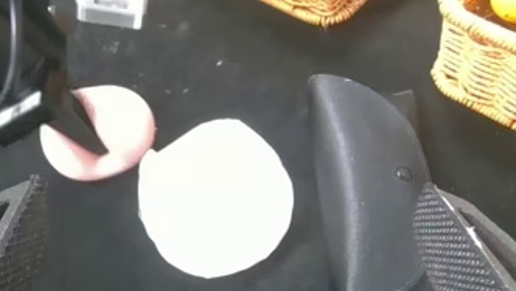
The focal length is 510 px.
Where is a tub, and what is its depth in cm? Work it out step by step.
Location: (215, 193)
Opposite edges: (151, 237), (282, 163)
Size in pixels = √((282 − 151)² + (237 − 163)²) = 150 px
Real size ≈ 10.2 cm
Depth = focal length × real size / size in pixels = 510 × 10.2 / 150 = 34.7 cm
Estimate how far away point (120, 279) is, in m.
0.36
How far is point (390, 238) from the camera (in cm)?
27.8
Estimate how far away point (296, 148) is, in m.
0.36
